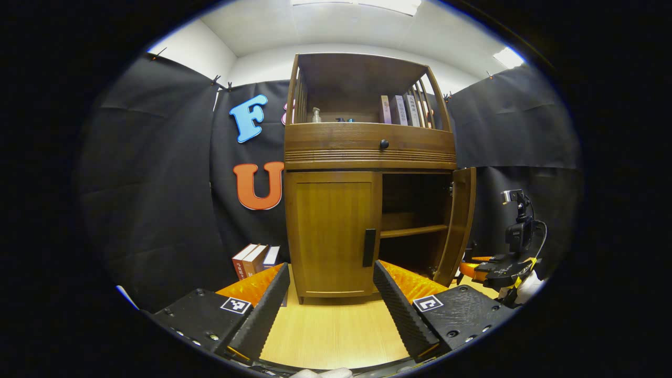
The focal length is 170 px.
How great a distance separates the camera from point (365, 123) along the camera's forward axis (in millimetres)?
436

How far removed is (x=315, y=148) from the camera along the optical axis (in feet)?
1.43

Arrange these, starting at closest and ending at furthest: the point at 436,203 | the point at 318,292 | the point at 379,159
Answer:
the point at 379,159, the point at 318,292, the point at 436,203

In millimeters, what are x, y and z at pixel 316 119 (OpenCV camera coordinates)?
(-81, -382, 719)

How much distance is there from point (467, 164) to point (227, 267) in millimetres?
1797

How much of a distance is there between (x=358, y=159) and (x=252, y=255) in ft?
1.60

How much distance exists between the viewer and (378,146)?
0.44m

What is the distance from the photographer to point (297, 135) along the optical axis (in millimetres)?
431

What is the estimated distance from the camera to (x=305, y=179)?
44.0 centimetres

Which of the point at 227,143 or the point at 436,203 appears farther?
the point at 227,143

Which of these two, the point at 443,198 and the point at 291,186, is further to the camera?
the point at 443,198

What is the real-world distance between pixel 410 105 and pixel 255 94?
898 millimetres

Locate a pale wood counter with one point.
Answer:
(336, 331)

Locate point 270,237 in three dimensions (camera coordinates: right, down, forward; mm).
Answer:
(-373, 307, 895)

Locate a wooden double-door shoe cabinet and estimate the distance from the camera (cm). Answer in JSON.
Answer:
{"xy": [367, 157], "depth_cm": 43.8}

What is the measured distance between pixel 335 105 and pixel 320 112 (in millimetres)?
89

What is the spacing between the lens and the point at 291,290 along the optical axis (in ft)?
2.05

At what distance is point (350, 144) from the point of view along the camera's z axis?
1.434 feet

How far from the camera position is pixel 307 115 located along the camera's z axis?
2.513ft
